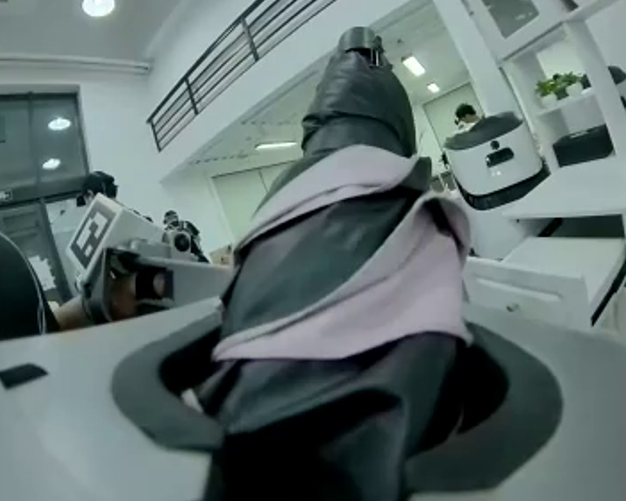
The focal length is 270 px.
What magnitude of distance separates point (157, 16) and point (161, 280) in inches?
213.62

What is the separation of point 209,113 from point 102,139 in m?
2.204

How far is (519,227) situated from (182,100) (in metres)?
4.694

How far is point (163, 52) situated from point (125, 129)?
1563mm

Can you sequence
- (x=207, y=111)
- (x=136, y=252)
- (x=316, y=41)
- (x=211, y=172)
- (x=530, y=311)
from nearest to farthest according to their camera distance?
(x=136, y=252) → (x=530, y=311) → (x=316, y=41) → (x=207, y=111) → (x=211, y=172)

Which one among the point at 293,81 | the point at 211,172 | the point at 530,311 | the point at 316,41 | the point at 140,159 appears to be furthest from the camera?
the point at 211,172

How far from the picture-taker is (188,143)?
3763 mm

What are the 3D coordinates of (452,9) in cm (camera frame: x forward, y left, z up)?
(147.7, -119.2, 195.3)

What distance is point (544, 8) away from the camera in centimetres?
43.9

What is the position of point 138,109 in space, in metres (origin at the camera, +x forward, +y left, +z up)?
(4.151, 3.402, 2.424)

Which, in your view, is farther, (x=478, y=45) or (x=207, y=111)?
(x=207, y=111)

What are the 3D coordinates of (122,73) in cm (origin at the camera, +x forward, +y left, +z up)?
(382.8, 379.5, 306.3)

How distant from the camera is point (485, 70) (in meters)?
1.592

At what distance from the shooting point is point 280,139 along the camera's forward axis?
16.501ft

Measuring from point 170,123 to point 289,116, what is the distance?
212.4cm

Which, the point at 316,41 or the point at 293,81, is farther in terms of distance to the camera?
the point at 293,81

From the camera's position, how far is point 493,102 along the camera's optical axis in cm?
168.1

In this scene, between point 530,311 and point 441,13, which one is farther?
point 441,13

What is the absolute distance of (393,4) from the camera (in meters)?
1.683

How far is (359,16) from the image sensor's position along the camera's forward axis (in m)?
1.879

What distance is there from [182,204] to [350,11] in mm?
4320

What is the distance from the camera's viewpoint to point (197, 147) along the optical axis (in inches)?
144.91

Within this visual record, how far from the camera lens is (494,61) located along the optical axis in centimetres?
151.6
